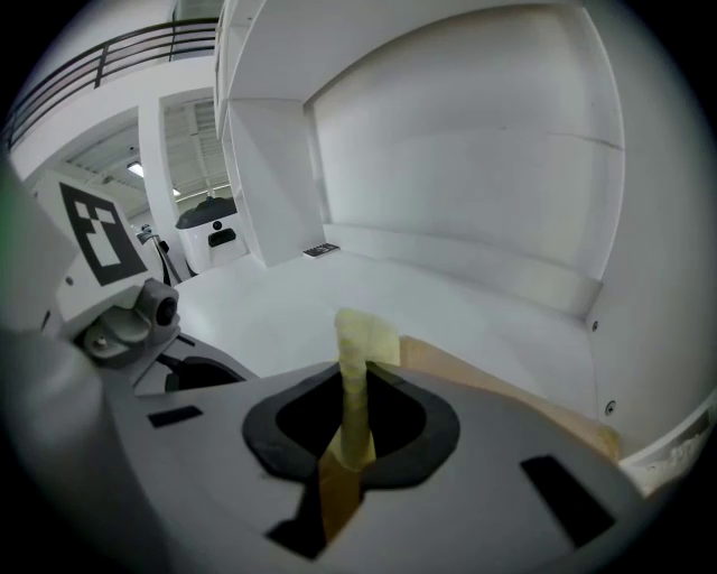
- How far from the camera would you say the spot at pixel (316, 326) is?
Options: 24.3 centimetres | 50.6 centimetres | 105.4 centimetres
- 24.3 centimetres
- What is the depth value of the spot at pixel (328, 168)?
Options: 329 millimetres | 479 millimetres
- 479 millimetres
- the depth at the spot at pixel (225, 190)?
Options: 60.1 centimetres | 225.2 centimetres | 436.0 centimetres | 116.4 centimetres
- 436.0 centimetres
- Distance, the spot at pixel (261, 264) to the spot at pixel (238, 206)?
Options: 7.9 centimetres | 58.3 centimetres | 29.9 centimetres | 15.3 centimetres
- 29.9 centimetres
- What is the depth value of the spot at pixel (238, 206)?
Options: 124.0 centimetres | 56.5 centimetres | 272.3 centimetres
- 56.5 centimetres
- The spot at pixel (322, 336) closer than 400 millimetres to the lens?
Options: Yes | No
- Yes
